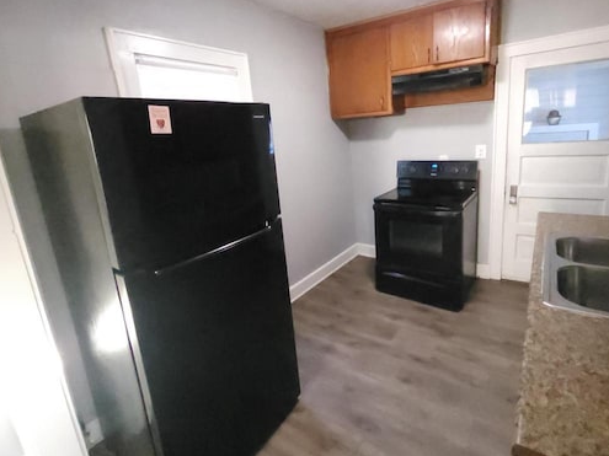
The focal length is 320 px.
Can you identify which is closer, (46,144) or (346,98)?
(46,144)

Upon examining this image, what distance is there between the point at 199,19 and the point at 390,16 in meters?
1.53

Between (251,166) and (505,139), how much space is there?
90.1 inches

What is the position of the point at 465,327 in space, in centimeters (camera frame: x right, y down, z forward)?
(119, 72, 233)

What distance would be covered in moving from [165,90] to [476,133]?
2.47m

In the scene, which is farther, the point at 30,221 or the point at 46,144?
the point at 30,221

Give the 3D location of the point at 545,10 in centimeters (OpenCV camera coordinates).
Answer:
(180, -163, 214)

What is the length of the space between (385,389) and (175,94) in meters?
2.18

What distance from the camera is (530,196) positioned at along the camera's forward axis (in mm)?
2562

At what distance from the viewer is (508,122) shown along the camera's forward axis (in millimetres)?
2494

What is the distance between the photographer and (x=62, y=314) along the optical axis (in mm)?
1638

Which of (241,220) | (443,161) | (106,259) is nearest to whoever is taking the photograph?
(106,259)

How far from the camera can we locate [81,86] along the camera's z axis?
5.14 ft

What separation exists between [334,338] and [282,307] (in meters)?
0.91

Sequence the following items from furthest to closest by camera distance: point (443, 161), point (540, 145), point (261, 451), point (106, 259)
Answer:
point (443, 161) → point (540, 145) → point (261, 451) → point (106, 259)

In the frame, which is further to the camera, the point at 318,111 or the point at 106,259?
the point at 318,111

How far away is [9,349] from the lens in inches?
56.4

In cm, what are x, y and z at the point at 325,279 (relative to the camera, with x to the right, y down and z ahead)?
(23, 51, 329)

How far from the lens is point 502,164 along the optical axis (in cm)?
261

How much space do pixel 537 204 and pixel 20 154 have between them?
3350 mm

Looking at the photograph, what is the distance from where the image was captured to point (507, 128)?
98.9 inches

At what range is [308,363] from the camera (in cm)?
220

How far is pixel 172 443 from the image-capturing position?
130 cm
